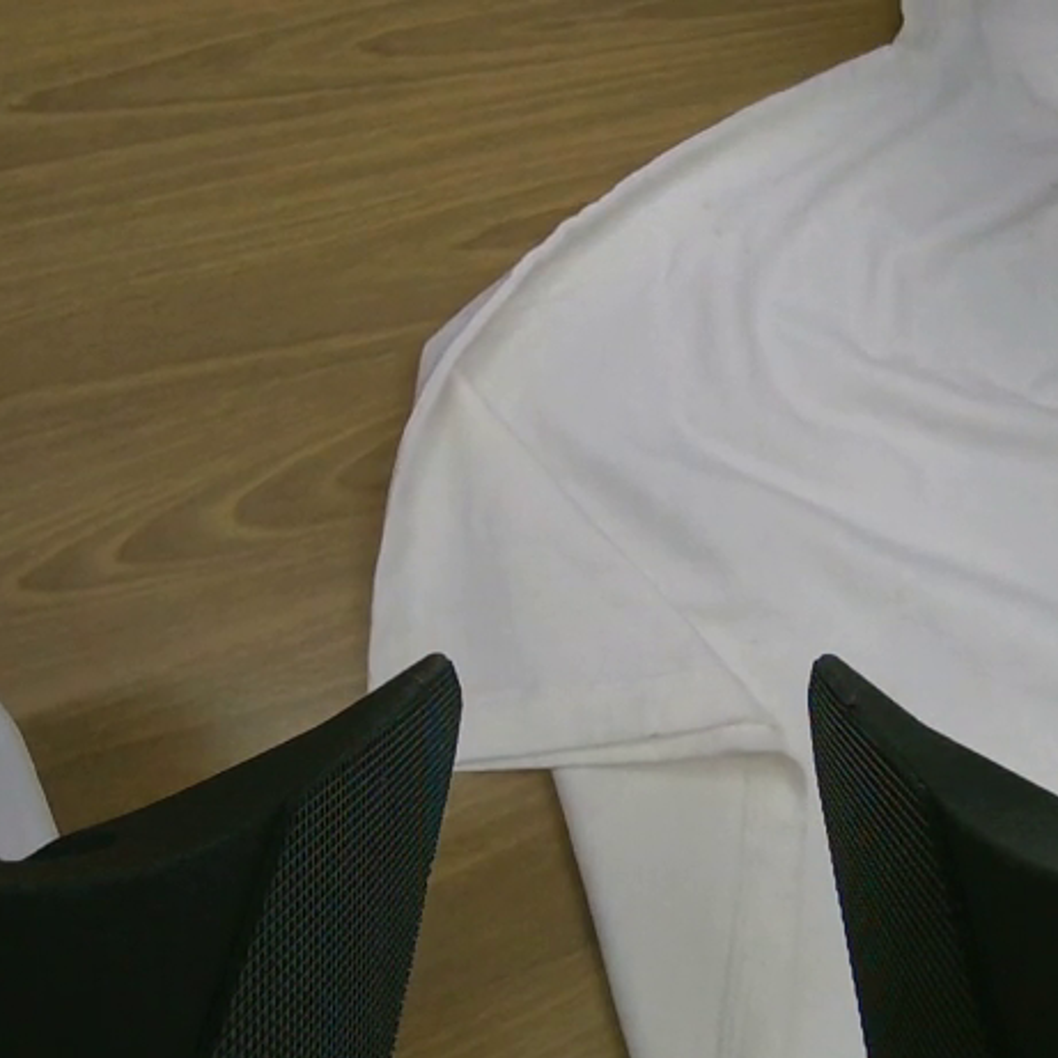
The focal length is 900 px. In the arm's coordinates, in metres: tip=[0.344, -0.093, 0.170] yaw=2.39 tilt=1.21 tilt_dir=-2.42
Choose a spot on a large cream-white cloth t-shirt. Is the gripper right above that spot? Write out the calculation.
Large cream-white cloth t-shirt: at (969, 377)
Spot straight below the gripper: (541, 766)
Error right in the picture ≈ 0.169 m
Error up in the picture ≈ 0.159 m
Picture right, in the arm's axes = (cos(yaw), sin(yaw)) = (cos(2.39), sin(2.39)) = (-0.731, 0.683)
Picture up, in the arm's axes = (-sin(yaw), cos(yaw)) = (-0.683, -0.731)
Move = error right × picture right + error up × picture up = 0.169 × (-0.731, 0.683) + 0.159 × (-0.683, -0.731) = (-0.232, -0.001) m
Target = tip + move = (0.344, -0.093) + (-0.232, -0.001) = (0.112, -0.094) m
Distance to move = √((-0.232)² + (-0.001)²) = 0.232 m
Lined up (within 0.02 m)? 0.232 ≥ 0.02, so no
